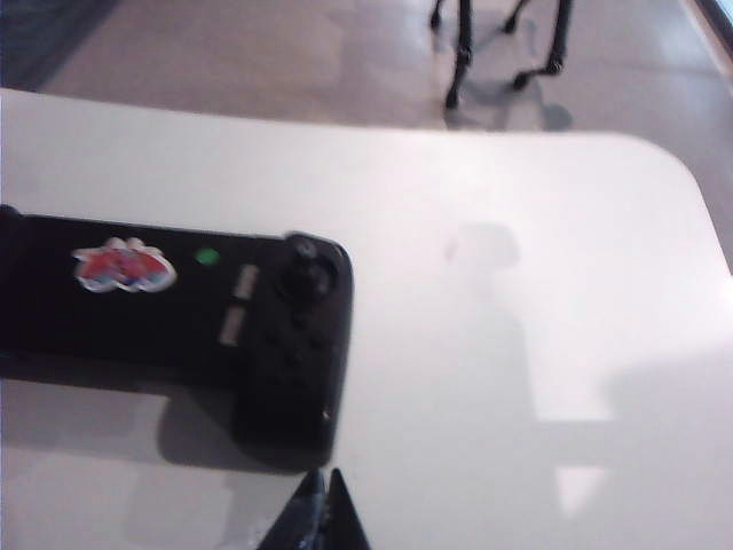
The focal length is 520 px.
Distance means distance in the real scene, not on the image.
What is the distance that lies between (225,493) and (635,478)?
6.79 inches

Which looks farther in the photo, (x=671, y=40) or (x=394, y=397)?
(x=671, y=40)

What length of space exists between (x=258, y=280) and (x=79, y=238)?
9.8 cm

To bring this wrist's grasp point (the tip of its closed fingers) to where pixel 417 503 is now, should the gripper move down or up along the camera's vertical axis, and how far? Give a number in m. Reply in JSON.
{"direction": "down", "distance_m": 0.058}

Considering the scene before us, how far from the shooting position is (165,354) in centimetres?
22.3

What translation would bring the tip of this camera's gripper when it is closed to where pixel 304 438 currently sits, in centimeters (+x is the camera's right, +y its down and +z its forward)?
(-1.7, 2.5, 10.2)

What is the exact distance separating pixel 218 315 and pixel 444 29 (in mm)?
1955

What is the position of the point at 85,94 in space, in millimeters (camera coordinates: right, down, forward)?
(-894, -555, 1625)

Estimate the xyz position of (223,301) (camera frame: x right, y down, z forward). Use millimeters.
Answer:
(-69, 13, 240)

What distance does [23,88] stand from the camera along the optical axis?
1.582 meters

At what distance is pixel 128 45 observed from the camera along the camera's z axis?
181.7 centimetres

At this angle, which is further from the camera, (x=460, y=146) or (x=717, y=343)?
(x=460, y=146)

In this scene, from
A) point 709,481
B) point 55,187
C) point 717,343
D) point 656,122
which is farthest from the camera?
point 656,122

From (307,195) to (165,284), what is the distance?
0.112 m

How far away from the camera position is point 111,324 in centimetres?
23.1

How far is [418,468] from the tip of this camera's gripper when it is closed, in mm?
139

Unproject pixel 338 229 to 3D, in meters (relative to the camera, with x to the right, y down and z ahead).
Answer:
(-0.021, -0.026, 0.308)

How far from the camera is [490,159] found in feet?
1.147

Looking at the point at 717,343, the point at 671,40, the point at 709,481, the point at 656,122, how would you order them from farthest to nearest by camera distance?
1. the point at 671,40
2. the point at 656,122
3. the point at 717,343
4. the point at 709,481

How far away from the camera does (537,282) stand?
0.939 feet

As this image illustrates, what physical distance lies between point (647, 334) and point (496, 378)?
0.085m

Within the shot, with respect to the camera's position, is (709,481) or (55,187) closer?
(709,481)

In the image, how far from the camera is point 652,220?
317 mm

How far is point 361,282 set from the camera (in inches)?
11.20

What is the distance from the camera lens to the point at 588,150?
1.175ft

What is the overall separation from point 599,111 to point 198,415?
1.676 meters

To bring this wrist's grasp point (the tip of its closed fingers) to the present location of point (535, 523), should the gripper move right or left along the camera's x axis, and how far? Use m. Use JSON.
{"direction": "right", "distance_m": 0.074}
